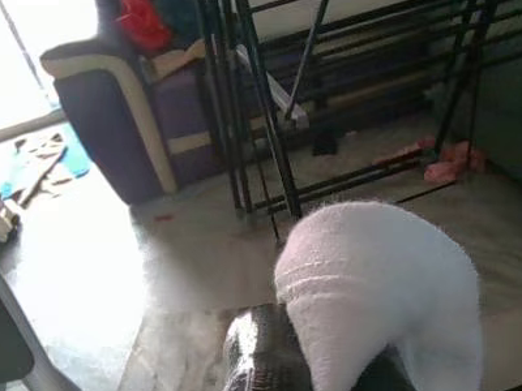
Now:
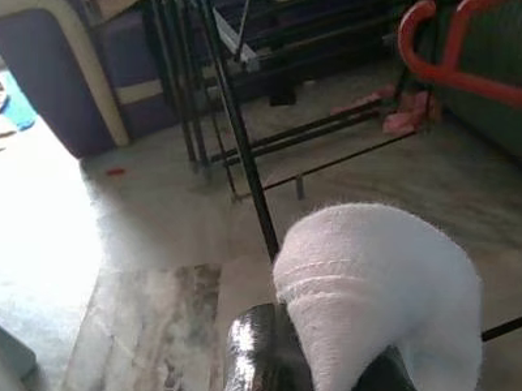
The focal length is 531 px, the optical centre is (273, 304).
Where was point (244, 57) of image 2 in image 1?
[295, 116]
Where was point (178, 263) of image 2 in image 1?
[221, 306]
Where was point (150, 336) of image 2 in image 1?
[193, 378]
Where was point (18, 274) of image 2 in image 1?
[69, 313]
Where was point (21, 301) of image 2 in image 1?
[71, 340]
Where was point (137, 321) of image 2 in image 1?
[181, 362]
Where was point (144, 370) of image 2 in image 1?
out of view
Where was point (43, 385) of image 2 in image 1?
out of view
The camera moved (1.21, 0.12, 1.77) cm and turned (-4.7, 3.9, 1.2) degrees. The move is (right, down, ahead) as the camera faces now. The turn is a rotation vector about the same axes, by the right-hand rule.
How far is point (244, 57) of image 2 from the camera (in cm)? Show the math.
Same point in image 1: (295, 116)
Lens distortion: small
With the camera's turn undone = (295, 116) rotated by (4.7, -3.9, -1.2) degrees = (254, 65)
Parallax in x = 254 - 244 = 10 px
Pixels from centre = 254 - 273 = -19 px
Depth = (focal length * move right - pixels from centre * move ahead) / parallax = (531 * 1.21 - (-19) * 1.77) / 10 = (642.51 - (-33.63)) / 10 = 676.14 / 10 = 67.6 cm
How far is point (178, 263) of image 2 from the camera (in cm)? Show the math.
Same point in image 1: (221, 306)
Lens distortion: small
With the camera's turn undone = (221, 306) rotated by (4.7, -3.9, -1.2) degrees = (184, 264)
Parallax in x = 184 - 178 = 6 px, too small to triangulate
Depth by eye ~ 122.2 cm
